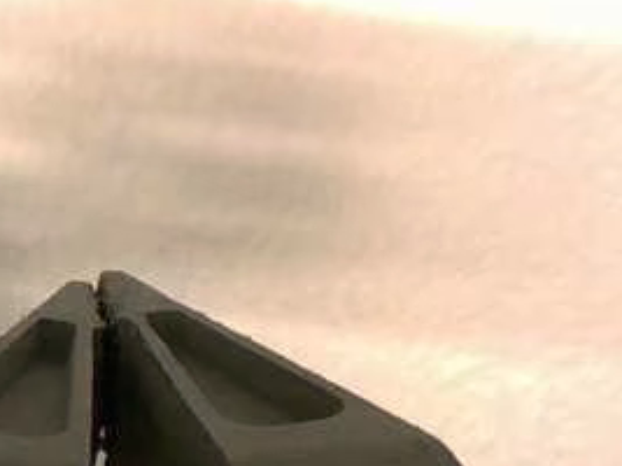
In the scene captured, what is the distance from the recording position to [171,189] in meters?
0.22

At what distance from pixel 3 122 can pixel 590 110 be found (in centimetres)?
12.6

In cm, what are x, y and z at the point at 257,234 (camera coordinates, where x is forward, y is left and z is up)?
(22.5, 1.3, 0.0)

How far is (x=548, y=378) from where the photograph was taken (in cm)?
24.5

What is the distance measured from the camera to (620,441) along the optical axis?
0.823 feet

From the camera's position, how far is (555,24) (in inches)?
8.75

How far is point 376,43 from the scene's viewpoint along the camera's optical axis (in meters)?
0.22

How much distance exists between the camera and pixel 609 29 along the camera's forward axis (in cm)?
22.5

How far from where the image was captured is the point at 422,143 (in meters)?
0.23

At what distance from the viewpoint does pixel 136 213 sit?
8.65 inches

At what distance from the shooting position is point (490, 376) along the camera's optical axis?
24.2cm

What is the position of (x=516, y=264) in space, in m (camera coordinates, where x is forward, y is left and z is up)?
(0.237, -0.042, -0.006)

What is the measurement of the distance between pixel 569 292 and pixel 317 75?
0.07m

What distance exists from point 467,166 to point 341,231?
30 millimetres

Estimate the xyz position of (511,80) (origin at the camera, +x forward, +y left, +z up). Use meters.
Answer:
(0.228, -0.041, 0.033)
